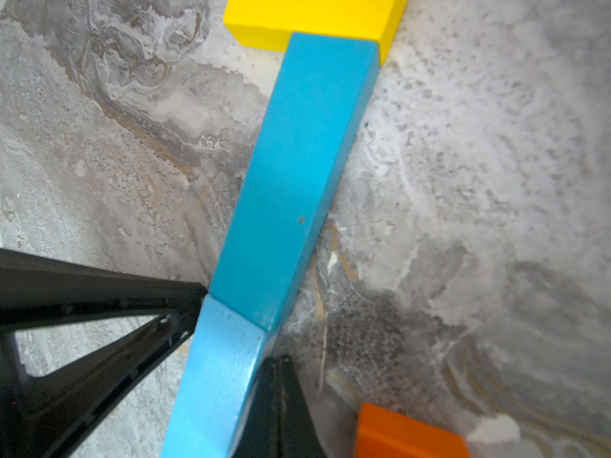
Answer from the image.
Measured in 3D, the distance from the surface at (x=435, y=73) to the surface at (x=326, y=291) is 3 in.
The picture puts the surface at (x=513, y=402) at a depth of 3 in.
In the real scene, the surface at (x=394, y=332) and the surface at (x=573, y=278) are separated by 2 in, point to point.
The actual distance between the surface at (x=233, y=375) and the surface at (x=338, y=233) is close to 2 in.
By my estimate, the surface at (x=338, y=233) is 4 in from the camera.
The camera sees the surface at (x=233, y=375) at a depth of 3 in.
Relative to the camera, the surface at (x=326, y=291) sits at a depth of 4 in.
